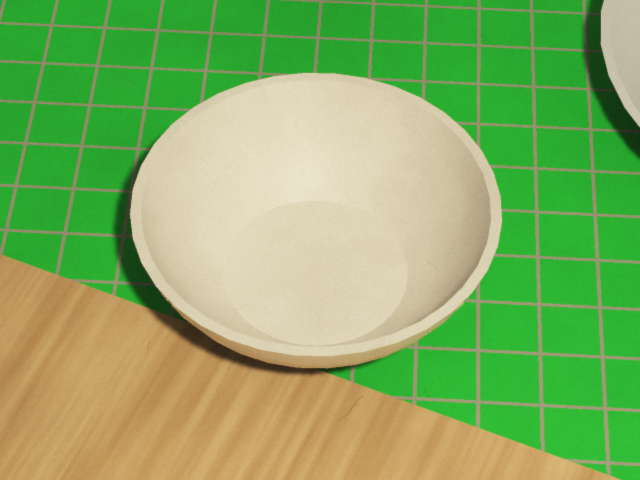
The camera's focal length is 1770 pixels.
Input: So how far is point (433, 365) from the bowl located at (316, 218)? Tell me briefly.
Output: Close to 6.0 centimetres.
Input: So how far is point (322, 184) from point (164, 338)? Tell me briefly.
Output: Close to 7.0 centimetres.
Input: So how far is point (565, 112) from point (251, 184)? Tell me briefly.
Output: Close to 10.7 centimetres.
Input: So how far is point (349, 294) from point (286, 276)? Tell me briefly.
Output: Close to 1.9 centimetres.
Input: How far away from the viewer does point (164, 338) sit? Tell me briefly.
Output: Roughly 50.5 centimetres.
